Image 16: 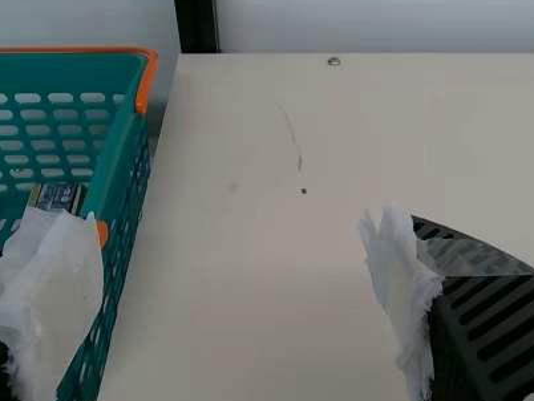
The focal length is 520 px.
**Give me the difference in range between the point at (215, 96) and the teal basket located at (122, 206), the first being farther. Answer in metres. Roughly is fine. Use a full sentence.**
The camera's distance to the point at (215, 96) is greater than its distance to the teal basket located at (122, 206) by 0.14 metres.

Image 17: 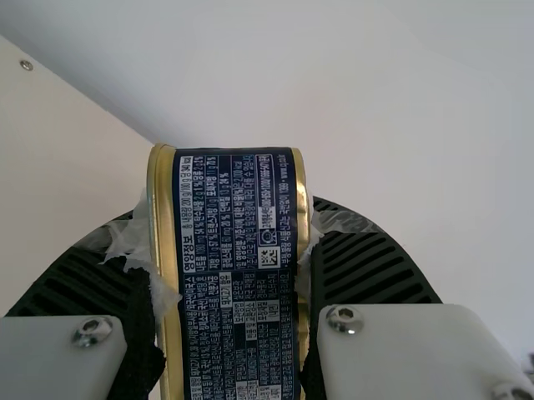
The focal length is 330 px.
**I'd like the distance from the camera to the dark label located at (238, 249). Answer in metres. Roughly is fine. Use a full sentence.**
The depth of the dark label located at (238, 249) is 0.10 metres.

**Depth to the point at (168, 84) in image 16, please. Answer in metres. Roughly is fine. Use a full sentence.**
The estimated depth of the point at (168, 84) in image 16 from the camera is 0.64 metres.

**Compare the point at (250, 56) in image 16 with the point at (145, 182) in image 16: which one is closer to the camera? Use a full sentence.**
Between the point at (250, 56) in image 16 and the point at (145, 182) in image 16, the one closer to the camera is the point at (145, 182) in image 16.

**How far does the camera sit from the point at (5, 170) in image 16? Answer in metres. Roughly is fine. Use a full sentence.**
Relative to the camera, the point at (5, 170) in image 16 sits at a depth of 0.58 metres.

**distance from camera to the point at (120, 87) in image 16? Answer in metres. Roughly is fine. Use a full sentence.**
The image puts the point at (120, 87) in image 16 at a depth of 0.51 metres.

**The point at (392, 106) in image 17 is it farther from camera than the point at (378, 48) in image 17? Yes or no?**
yes

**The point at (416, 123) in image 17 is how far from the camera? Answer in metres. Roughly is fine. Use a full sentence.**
The distance between the camera and the point at (416, 123) in image 17 comes out to 0.56 metres.

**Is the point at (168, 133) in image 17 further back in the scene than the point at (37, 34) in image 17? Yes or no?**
yes

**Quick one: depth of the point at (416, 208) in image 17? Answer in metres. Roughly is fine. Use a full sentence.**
The point at (416, 208) in image 17 sits 0.74 metres from the camera.

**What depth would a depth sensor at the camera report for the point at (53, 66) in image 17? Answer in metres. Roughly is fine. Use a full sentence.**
From the lens, the point at (53, 66) in image 17 is about 0.44 metres away.

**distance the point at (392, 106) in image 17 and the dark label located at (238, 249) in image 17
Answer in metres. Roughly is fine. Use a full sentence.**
The vector from the point at (392, 106) in image 17 to the dark label located at (238, 249) in image 17 has a length of 0.52 metres.

